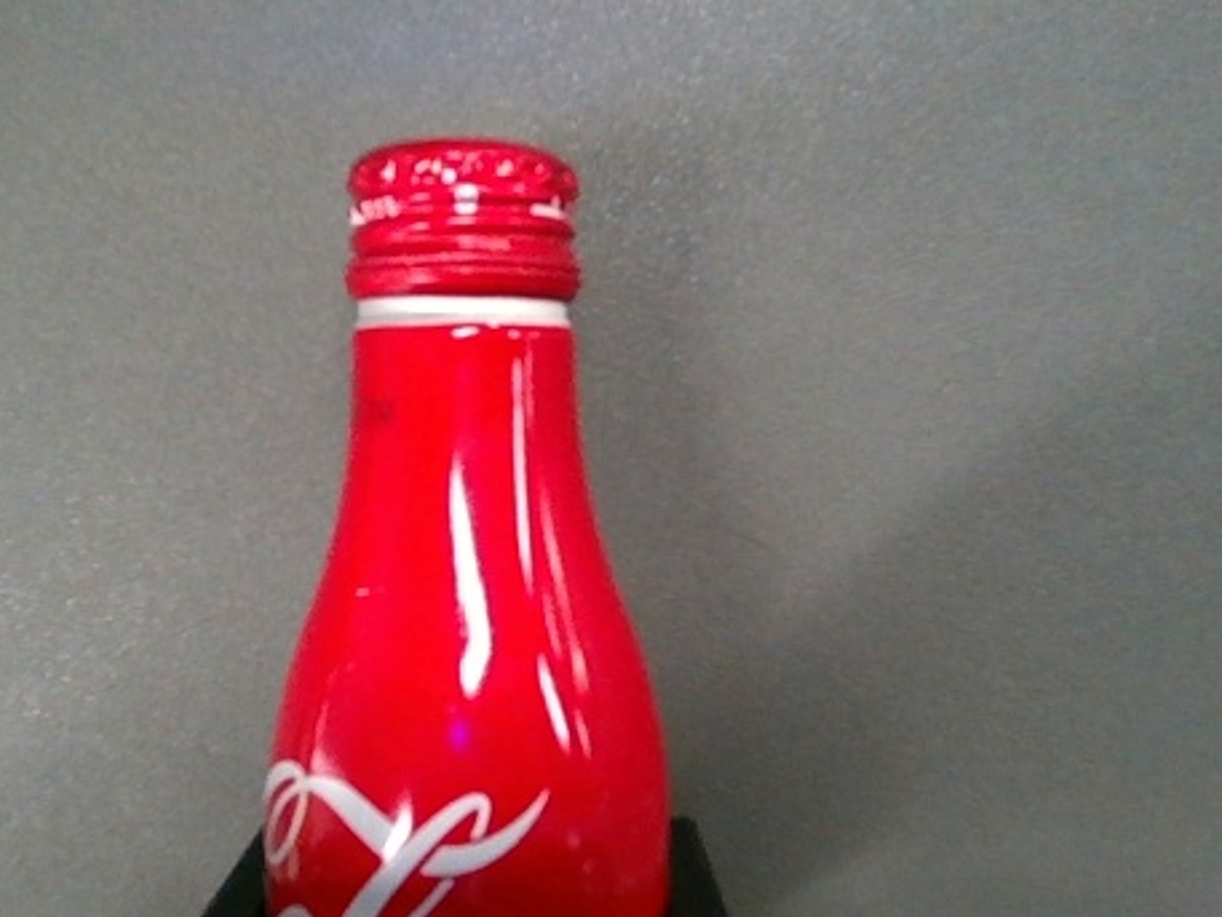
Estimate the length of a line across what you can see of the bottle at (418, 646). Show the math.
Real size ≈ 3.9 cm
Endpoints: (298, 646), (637, 646)
Size in the image = 637 - 298 = 339 px
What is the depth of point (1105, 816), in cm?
15.5
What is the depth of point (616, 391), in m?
0.151
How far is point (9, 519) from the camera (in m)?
0.156
